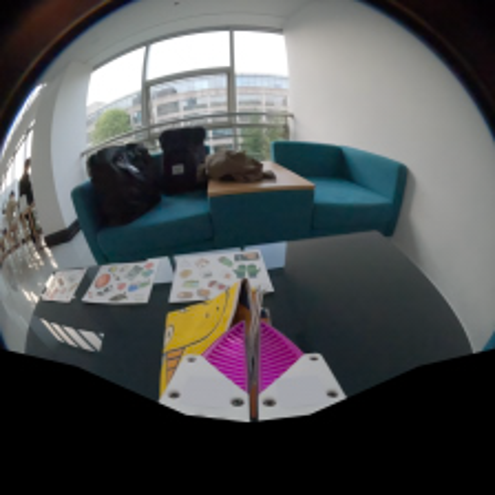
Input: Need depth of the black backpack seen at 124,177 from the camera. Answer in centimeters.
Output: 69.9 centimeters.
